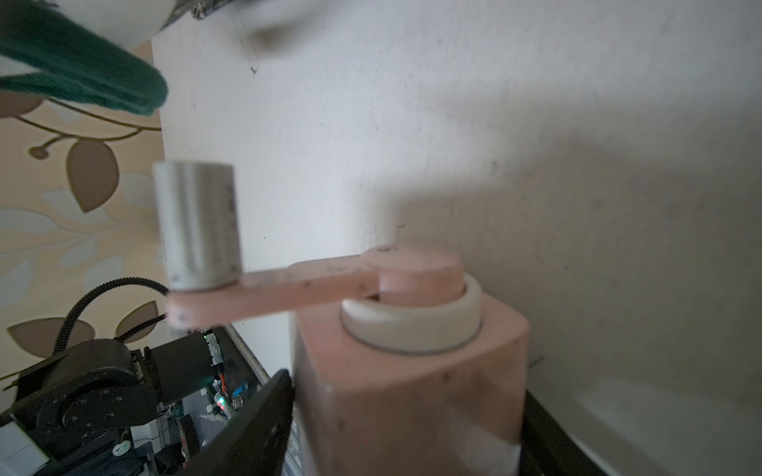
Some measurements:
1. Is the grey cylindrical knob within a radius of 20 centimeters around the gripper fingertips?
yes
